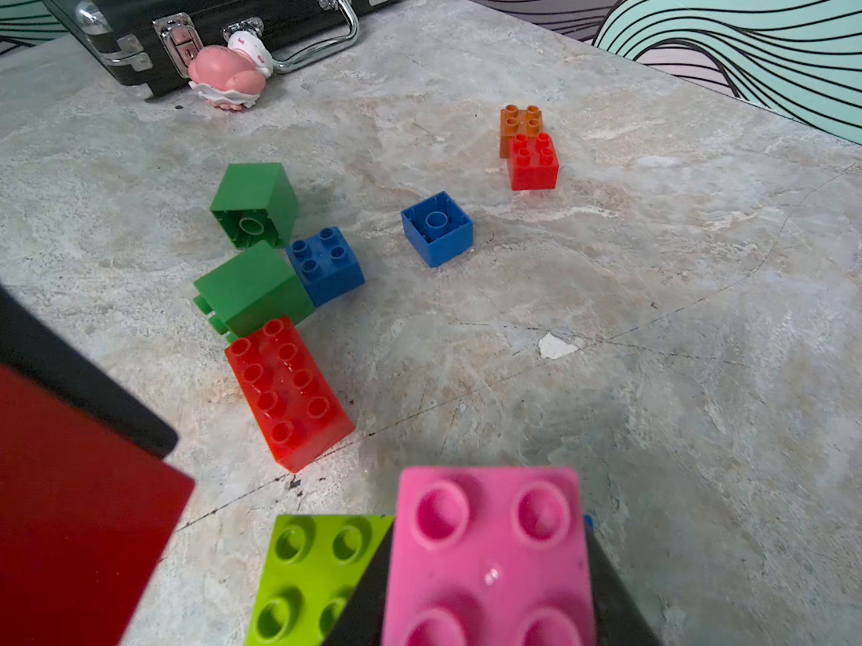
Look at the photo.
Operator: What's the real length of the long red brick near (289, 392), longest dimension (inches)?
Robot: That's around 2.7 inches.
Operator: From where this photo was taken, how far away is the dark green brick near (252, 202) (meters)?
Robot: Its depth is about 0.234 meters.
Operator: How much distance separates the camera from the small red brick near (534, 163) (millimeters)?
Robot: That's 276 millimeters.
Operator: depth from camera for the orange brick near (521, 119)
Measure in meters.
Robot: 0.311 meters or so.
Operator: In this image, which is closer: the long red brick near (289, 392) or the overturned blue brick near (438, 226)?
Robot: The long red brick is the nearer one.
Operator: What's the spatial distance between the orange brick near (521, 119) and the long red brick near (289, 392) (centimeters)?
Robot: It's about 25.0 centimeters.
